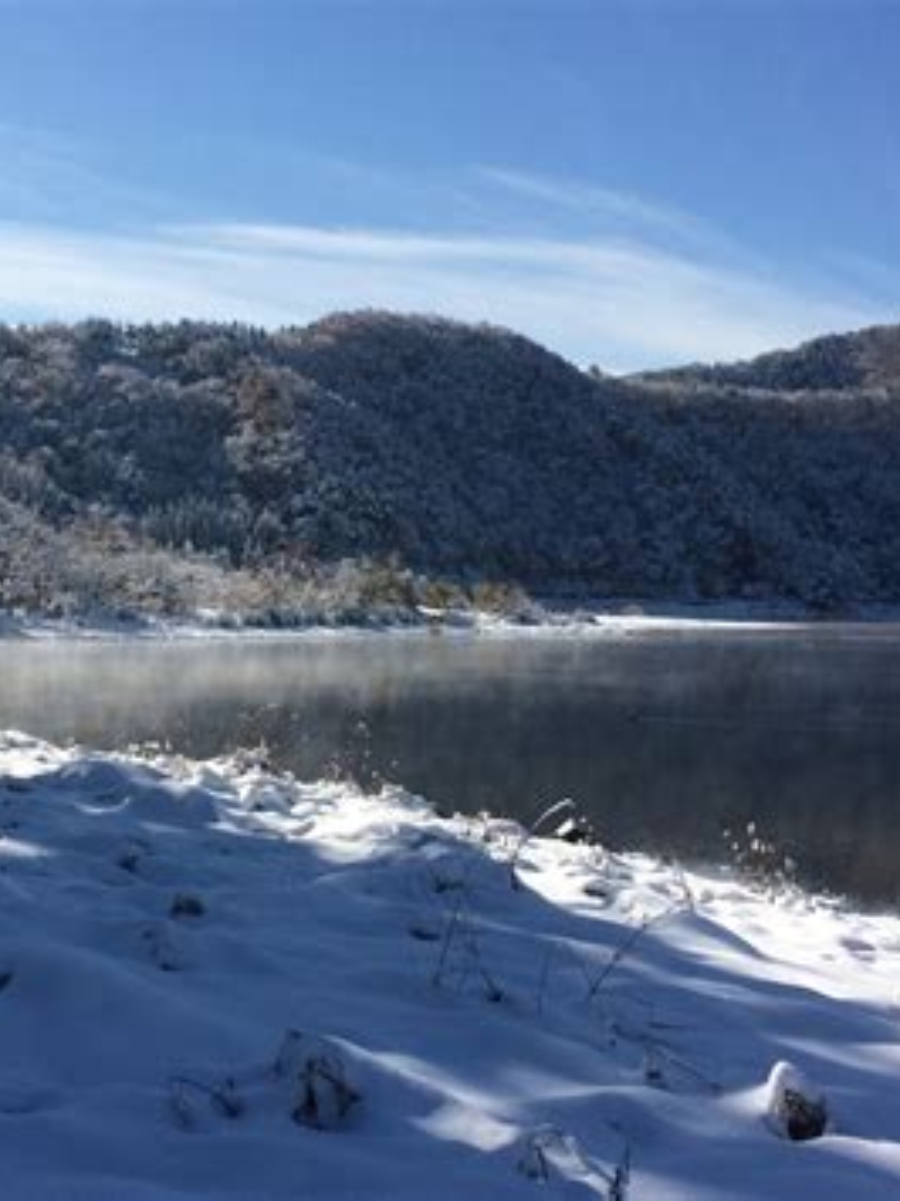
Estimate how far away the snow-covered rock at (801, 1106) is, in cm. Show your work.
Opposite edges: (790, 1061), (791, 1141)
Actual span ≈ 20.5 cm
Apparent span = sqrt((791 - 790)^2 + (1141 - 1061)^2) = 80 px
Focal length ≈ 1350 px
Distance = focal length * actual span / apparent span = 1350 * 20.5 / 80 = 345.9 cm
